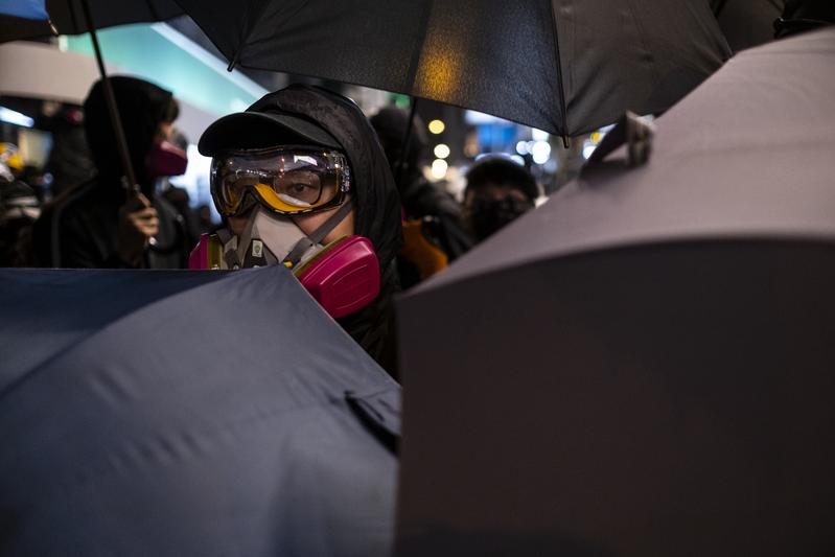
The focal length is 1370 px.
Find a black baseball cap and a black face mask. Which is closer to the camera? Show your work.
Black baseball cap: pixel (261, 133), depth ≈ 172.7 cm
Black face mask: pixel (494, 214), depth ≈ 291.9 cm
Depths: 172.7 < 291.9
Closer to the camera: black baseball cap
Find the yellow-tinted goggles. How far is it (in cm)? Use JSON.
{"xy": [279, 180], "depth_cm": 171.1}
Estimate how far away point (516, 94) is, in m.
1.842
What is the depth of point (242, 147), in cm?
174.9
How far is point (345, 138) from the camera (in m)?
1.722
